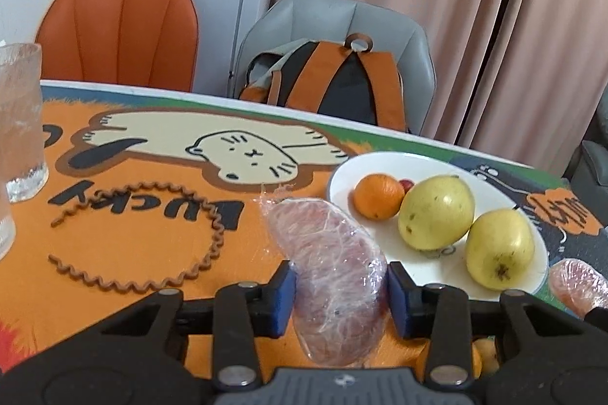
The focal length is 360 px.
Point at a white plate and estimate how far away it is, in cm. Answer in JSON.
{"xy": [445, 266], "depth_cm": 29.3}
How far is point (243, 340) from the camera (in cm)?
7.2
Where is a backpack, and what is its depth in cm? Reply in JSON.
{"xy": [323, 78], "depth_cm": 73.7}
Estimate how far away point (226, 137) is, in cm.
40.4
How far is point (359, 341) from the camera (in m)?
0.126
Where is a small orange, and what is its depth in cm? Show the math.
Position in the image: (377, 196)
Edge pixels: (364, 217), (391, 176)
Size in the image = √((391 − 364)² + (217 − 176)²) = 49 px
Real size ≈ 4.2 cm
Distance = focal length × real size / size in the image = 360 × 4.2 / 49 = 30.9 cm
